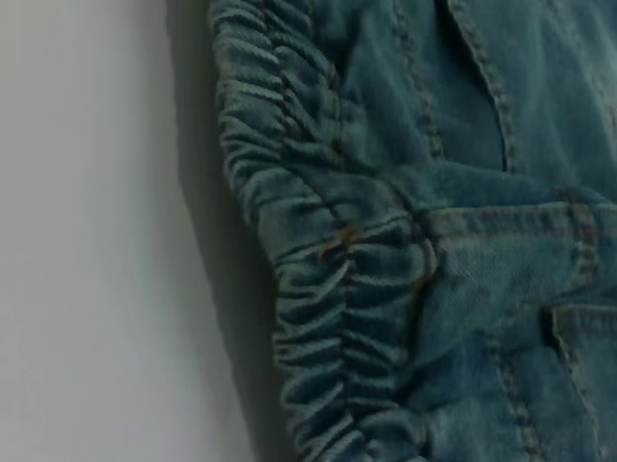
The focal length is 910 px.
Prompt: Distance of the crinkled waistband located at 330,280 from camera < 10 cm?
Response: No

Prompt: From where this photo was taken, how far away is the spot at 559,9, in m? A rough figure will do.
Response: 0.41 m

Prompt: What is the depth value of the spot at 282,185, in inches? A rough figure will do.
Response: 8 in

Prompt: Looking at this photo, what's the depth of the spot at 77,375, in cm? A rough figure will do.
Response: 18 cm

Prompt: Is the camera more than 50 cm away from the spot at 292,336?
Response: No

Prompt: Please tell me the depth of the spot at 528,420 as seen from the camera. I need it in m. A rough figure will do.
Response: 0.26 m

